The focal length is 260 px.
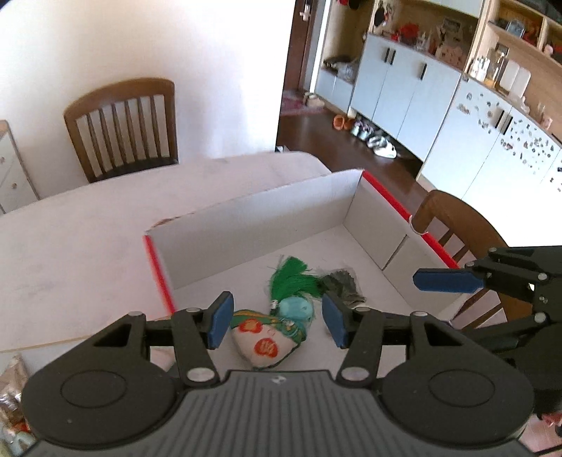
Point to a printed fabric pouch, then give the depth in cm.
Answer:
[263, 343], 23.8 cm

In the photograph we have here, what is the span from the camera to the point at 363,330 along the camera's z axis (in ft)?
0.277

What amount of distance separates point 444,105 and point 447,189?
629 millimetres

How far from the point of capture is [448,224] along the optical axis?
1.681ft

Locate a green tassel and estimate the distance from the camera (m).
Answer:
[292, 280], 0.333 m

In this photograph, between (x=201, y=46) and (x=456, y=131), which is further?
(x=456, y=131)

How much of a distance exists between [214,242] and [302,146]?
191.6cm

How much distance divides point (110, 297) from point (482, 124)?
197.3 cm

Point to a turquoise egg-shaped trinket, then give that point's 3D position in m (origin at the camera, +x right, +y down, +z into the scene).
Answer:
(297, 309), at (0.021, 0.084, 0.286)

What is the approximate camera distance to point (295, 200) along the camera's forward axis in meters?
0.313

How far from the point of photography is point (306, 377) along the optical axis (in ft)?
0.193

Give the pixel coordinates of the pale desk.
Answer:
(70, 246)

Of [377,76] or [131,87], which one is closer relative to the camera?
[131,87]

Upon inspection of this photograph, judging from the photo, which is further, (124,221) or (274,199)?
(124,221)

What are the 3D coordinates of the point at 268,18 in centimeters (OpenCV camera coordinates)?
(-4.1, -90.7, 83.0)

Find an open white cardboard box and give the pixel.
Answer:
(267,218)

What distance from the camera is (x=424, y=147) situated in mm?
1741

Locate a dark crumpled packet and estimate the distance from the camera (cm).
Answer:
(341, 285), 31.0 cm

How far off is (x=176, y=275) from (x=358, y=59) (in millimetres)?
2675

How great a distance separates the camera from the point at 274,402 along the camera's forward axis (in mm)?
51

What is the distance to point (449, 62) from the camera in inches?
53.54

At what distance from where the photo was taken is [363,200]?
353 mm

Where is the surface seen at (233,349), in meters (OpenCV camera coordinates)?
(-0.050, 0.127, 0.268)
